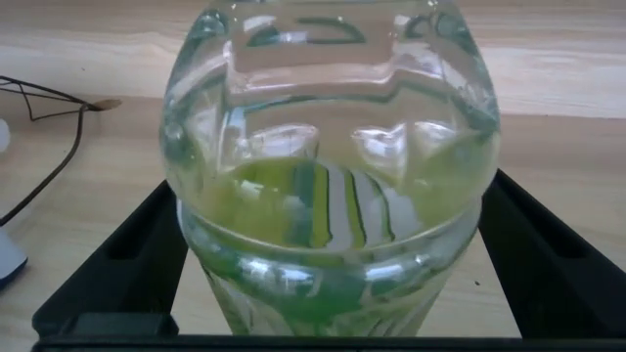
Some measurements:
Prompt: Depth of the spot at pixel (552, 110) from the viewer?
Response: 42.3 cm.

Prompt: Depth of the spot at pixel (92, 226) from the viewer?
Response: 29.1 cm.

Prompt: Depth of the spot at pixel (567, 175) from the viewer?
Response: 32.5 cm.

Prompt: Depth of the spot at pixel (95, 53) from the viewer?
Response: 52.1 cm.

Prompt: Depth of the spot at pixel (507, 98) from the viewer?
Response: 42.4 cm.

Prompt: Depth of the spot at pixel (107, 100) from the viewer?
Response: 54.0 cm.

